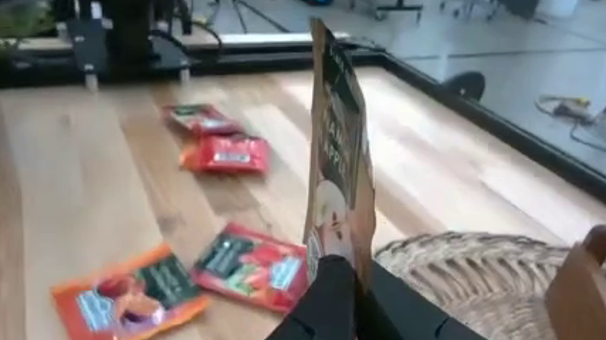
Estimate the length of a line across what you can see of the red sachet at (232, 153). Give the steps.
Actual size ≈ 8.0 cm
Endpoints: (182, 153), (268, 153)
Size in pixels = 268 - 182 = 86 px
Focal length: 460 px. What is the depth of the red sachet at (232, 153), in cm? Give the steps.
Distance from the camera = focal length × actual size / size in pixels = 460 × 8.0 / 86 = 42.8 cm
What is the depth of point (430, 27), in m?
4.196
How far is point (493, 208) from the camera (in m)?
0.412
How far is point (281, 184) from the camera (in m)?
0.404
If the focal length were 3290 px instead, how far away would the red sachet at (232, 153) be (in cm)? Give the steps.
Distance from the camera = focal length × actual size / size in pixels = 3290 × 8.0 / 86 = 306.0 cm
